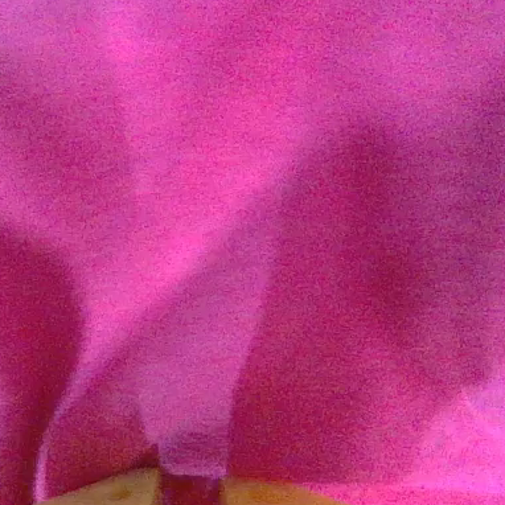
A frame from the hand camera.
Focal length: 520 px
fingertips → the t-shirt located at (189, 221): 2 inches.
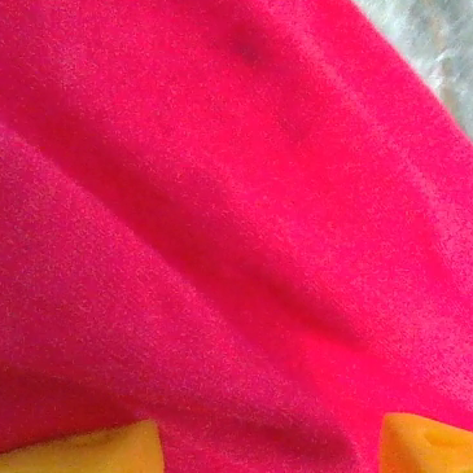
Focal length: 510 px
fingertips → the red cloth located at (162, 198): 2 inches.
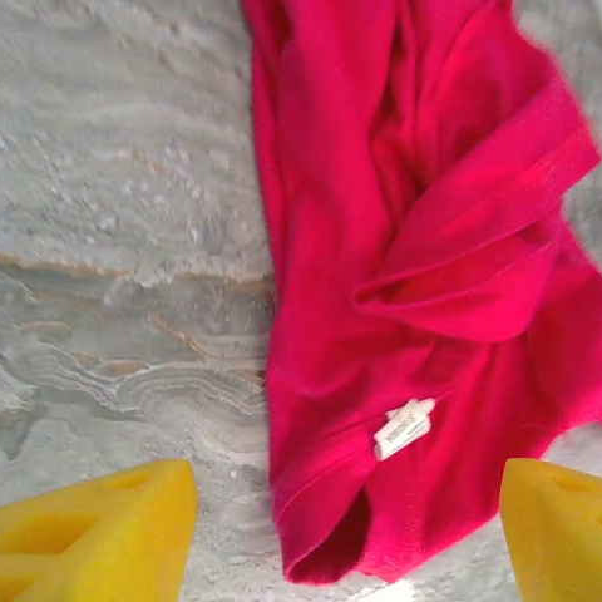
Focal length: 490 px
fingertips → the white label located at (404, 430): 4 inches.
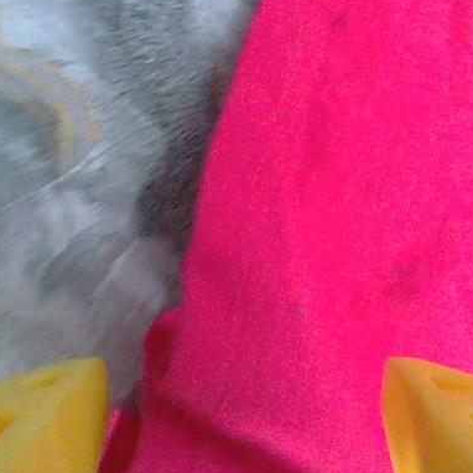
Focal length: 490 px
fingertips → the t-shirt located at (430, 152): 4 inches.
